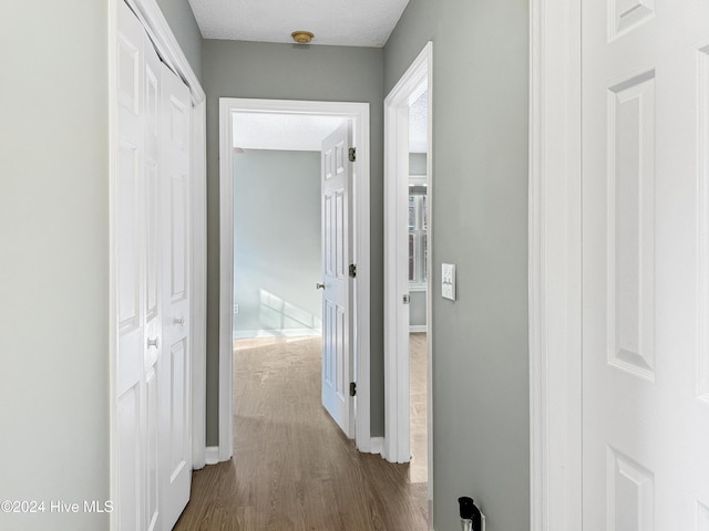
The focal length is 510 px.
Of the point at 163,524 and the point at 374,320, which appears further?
the point at 374,320

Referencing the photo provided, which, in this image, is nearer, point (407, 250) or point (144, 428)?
point (144, 428)

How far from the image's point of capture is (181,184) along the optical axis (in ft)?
7.66

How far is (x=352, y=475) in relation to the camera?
8.91ft

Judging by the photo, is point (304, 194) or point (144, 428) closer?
point (144, 428)

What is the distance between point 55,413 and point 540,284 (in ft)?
3.69

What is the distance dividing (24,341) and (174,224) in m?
1.33

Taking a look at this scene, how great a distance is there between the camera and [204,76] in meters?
2.87

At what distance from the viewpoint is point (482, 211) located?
5.29ft

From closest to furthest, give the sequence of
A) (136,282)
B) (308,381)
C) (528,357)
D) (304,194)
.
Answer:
(528,357)
(136,282)
(308,381)
(304,194)

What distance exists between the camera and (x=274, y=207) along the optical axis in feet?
22.2

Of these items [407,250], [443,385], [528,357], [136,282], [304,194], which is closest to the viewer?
[528,357]

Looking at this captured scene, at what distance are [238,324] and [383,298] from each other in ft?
13.9

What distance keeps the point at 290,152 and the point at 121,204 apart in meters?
5.49

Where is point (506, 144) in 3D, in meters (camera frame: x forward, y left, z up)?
(1.44, -0.43, 0.34)

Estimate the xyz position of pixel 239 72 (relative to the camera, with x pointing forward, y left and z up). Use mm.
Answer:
(2904, 655, 1104)

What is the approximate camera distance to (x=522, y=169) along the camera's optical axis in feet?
4.44

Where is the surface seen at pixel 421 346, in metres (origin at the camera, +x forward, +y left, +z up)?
(6.43, -0.85, -1.03)

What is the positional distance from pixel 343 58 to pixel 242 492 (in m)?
2.45

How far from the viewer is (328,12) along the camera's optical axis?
2.57 meters

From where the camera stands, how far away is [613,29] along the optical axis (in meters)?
1.06

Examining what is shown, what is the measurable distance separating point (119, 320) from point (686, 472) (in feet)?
4.65

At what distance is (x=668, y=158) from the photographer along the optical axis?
923mm
